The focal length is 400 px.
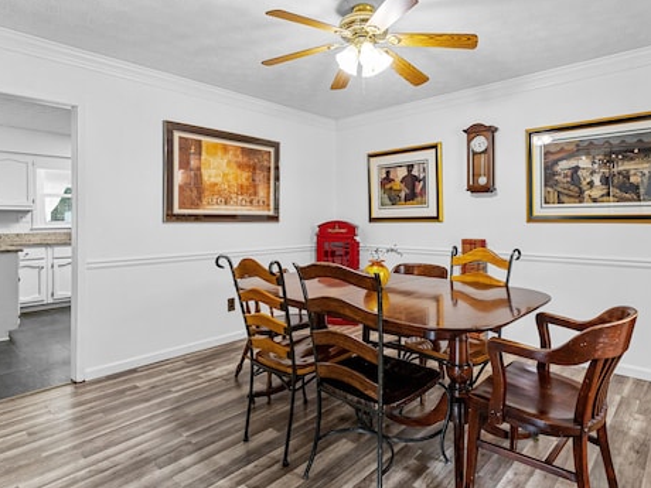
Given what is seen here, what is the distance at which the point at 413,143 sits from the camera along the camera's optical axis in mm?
4250

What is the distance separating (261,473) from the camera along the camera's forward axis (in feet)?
6.65

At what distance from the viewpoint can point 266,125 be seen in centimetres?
431

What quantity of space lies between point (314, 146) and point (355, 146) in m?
0.50

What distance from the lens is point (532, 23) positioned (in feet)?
7.94

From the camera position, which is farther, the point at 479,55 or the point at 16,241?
the point at 16,241

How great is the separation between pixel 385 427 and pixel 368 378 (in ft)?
2.35

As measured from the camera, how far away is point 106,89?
3225mm

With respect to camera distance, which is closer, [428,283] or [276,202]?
[428,283]

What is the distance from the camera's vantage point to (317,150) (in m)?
4.86

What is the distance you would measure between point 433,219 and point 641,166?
1841 millimetres

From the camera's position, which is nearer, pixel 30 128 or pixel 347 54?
pixel 347 54

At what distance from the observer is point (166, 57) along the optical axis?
314 centimetres

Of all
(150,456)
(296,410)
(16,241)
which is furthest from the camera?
(16,241)

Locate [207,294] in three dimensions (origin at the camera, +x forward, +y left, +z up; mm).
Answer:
(3932, 1100, -470)

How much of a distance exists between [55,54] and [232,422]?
9.17 ft

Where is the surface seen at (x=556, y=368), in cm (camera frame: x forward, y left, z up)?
(314, -184, -98)

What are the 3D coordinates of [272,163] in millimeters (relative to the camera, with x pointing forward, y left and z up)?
(4357, 557, 878)

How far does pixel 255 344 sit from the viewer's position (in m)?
2.22

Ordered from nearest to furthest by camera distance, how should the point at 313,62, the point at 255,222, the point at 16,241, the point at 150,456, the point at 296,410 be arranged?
the point at 150,456 → the point at 296,410 → the point at 313,62 → the point at 255,222 → the point at 16,241

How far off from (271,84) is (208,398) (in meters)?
2.66

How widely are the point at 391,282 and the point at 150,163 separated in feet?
7.53

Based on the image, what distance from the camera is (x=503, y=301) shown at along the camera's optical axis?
6.44ft
